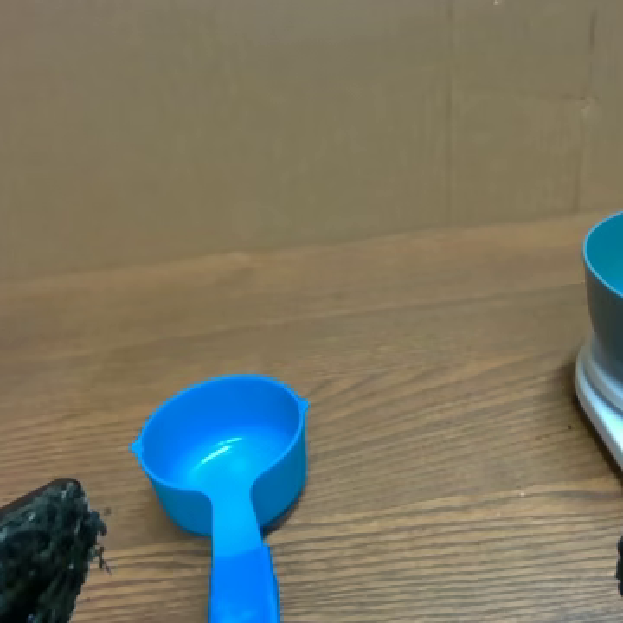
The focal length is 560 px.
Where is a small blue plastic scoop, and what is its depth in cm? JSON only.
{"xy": [218, 447], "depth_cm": 33.1}
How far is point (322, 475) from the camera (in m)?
0.322
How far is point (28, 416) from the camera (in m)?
0.388
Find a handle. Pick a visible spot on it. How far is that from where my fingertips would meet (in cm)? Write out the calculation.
Where the fingertips would meet: pixel (363, 512), depth ≈ 9.5 cm
Handle: pixel (241, 582), depth ≈ 21.4 cm
Ahead = object depth - fingertip depth = 21.4 - 9.5 = 11.9 cm
Right of the fingertips ≈ -4.8 cm
Down from the fingertips ≈ 6.9 cm
Total distance = √(ahead² + right² + down²) = √(11.9² + (-4.8)² + 6.9²) = 14.6 cm
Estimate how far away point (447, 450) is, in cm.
33.1
